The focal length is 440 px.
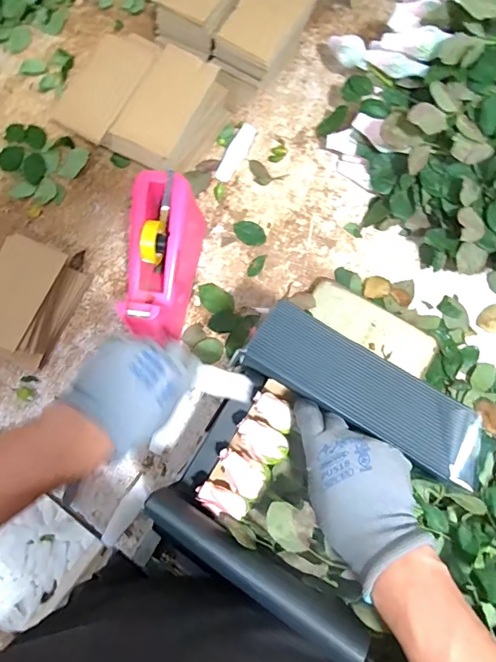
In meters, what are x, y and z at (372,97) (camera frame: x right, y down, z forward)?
(0.165, -0.308, 0.576)

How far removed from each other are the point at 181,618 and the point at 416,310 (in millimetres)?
445

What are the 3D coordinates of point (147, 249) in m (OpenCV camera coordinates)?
(-0.121, -0.097, 0.522)

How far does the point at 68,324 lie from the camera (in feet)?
1.923

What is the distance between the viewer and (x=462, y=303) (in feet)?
1.914

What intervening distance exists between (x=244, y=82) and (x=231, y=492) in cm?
56.8

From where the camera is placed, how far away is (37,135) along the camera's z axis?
650 millimetres

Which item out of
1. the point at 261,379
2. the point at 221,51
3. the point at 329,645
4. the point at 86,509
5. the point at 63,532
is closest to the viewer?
the point at 329,645

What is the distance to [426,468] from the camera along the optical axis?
1.272 feet

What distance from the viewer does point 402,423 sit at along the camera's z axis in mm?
405

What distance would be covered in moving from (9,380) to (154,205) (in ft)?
0.998

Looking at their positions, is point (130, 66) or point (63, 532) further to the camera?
point (63, 532)

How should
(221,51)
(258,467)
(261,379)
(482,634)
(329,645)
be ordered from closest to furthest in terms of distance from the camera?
(482,634)
(329,645)
(258,467)
(261,379)
(221,51)

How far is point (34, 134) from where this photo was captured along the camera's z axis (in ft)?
2.125

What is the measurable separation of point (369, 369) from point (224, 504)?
192mm

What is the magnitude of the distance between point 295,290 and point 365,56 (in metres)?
0.319

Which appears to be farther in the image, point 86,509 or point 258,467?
point 86,509

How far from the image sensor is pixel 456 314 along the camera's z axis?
1.897ft

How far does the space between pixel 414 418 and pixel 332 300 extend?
0.209 metres

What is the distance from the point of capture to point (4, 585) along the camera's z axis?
1175 millimetres

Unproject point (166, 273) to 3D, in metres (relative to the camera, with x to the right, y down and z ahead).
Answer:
(-0.100, -0.070, 0.530)

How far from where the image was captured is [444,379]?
55.6 centimetres

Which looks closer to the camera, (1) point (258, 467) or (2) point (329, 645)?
(2) point (329, 645)
